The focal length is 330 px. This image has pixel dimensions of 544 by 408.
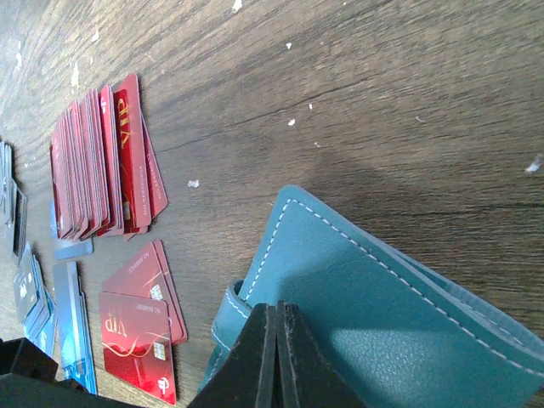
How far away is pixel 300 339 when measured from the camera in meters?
0.071

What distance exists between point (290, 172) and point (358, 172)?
0.026m

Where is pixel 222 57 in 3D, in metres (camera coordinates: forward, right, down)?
(0.140, -0.020, -0.062)

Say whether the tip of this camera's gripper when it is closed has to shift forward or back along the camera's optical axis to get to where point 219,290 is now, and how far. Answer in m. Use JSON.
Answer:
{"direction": "forward", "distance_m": 0.051}

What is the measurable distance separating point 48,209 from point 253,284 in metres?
0.276

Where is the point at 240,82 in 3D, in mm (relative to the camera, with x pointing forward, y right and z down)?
(134, -12, -49)

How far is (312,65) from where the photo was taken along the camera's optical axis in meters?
0.111

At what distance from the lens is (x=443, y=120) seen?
8.6 centimetres

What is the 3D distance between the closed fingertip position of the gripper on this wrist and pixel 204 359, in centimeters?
7.9

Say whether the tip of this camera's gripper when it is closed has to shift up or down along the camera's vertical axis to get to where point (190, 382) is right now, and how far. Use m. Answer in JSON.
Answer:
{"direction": "down", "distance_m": 0.054}

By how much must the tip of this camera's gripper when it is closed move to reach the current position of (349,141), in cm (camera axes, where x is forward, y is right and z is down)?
(0.8, 2.3, -5.4)

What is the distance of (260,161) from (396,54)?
5.8cm

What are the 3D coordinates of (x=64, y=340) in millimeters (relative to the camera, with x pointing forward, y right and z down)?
(273, -172, 114)

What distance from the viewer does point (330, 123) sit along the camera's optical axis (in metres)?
0.107

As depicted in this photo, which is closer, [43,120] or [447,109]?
[447,109]

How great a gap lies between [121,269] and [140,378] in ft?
0.215

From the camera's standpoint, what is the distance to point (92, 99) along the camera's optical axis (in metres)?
0.211

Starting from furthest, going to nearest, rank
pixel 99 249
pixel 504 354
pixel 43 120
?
pixel 43 120 > pixel 99 249 > pixel 504 354

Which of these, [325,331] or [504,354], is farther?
[325,331]

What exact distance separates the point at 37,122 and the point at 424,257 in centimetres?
35.7

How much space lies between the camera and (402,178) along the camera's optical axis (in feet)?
0.305

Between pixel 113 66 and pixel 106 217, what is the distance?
3.72 inches

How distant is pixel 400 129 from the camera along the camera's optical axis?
0.305 feet

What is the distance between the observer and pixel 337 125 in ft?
0.347

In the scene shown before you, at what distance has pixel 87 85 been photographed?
23.3 centimetres

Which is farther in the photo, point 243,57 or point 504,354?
point 243,57

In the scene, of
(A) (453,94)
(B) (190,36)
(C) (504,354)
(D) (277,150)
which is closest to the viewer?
(C) (504,354)
